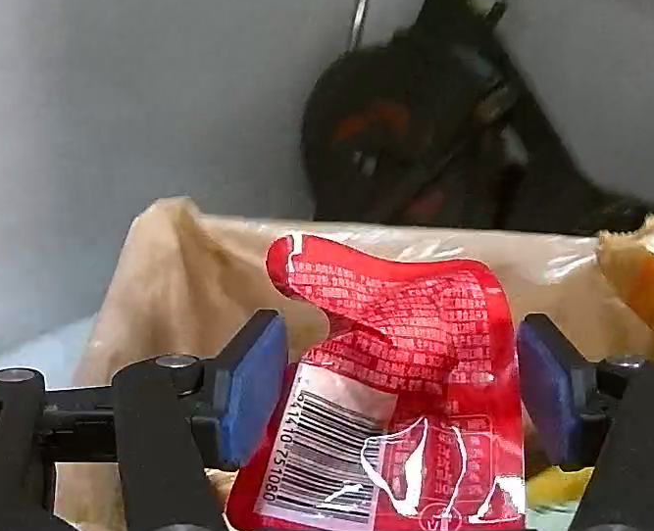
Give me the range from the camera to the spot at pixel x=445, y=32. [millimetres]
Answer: 1245
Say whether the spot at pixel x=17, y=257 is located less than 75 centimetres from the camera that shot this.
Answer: No
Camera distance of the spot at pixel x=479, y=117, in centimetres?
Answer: 122.6
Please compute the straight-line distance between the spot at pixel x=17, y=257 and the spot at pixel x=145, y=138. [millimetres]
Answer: 315
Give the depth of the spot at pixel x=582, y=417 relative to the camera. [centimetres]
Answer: 10.3
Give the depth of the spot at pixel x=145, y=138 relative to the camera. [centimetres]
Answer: 127.6
